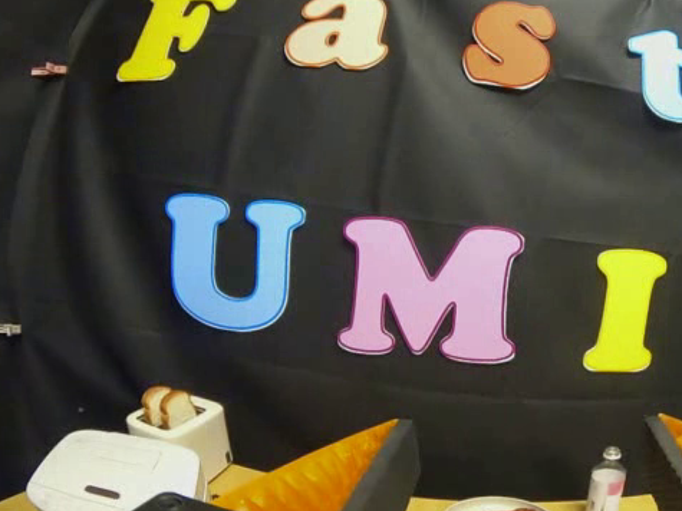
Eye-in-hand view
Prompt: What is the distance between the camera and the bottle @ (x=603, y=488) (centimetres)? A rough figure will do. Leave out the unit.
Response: 58

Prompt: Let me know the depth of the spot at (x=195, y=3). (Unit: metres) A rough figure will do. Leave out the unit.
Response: 1.02

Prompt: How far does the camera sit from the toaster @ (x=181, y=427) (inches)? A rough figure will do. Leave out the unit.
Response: 30

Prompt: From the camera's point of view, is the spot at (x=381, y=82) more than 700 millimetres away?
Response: yes

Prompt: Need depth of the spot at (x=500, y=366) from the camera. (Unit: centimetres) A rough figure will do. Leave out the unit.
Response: 85

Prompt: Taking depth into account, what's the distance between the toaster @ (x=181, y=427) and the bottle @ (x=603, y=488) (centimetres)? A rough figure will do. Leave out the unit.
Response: 74

